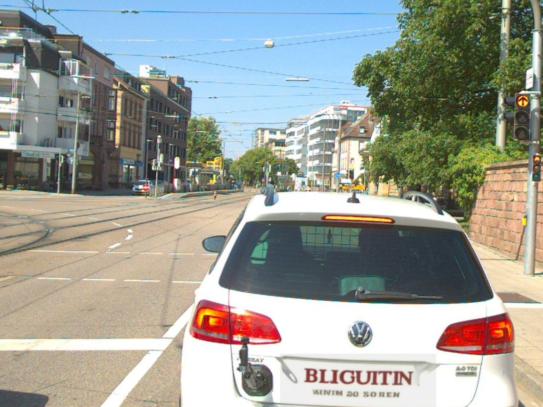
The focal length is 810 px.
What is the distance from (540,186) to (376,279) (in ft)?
43.9

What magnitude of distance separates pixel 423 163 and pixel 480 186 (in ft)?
55.0

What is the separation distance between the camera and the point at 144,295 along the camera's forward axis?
1072 centimetres

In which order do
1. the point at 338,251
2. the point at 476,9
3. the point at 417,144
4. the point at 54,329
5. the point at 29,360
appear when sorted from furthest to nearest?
1. the point at 417,144
2. the point at 476,9
3. the point at 54,329
4. the point at 29,360
5. the point at 338,251

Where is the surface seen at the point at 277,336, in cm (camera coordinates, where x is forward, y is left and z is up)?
(368, -3, -58)

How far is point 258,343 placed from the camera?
3576 millimetres

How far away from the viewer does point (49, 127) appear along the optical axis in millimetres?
74096

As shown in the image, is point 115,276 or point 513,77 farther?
point 513,77

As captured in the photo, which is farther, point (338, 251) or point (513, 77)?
point (513, 77)

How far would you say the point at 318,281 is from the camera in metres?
3.64

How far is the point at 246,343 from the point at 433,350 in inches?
33.1

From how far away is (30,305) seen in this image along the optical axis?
9840 mm

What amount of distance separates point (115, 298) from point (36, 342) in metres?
2.96

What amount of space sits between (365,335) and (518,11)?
26.3 metres

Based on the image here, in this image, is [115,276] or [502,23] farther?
[502,23]

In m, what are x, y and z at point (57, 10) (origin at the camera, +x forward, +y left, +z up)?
(20.26, 5.30, 4.57)

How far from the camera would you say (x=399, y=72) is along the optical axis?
2606 cm

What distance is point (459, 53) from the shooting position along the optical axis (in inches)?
915

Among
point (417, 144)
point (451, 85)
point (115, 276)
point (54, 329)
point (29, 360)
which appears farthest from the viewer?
point (417, 144)

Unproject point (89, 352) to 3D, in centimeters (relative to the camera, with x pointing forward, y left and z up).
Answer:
(722, 159, -125)

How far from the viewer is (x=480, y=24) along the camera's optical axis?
24671 mm

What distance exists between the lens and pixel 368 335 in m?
3.53

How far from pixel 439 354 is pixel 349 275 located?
0.52 m
